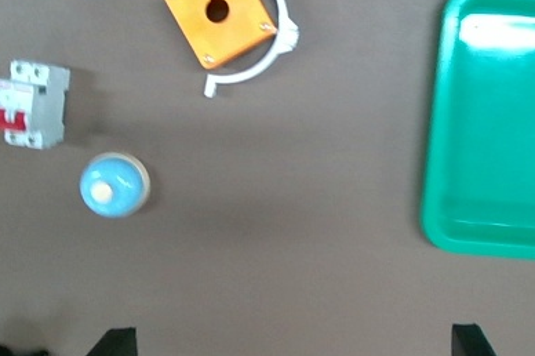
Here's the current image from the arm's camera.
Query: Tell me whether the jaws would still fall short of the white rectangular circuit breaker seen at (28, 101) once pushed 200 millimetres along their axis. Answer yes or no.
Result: yes
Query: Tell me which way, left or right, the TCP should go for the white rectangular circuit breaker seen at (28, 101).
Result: left
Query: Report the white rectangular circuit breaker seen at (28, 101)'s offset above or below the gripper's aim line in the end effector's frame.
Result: 59 millimetres up
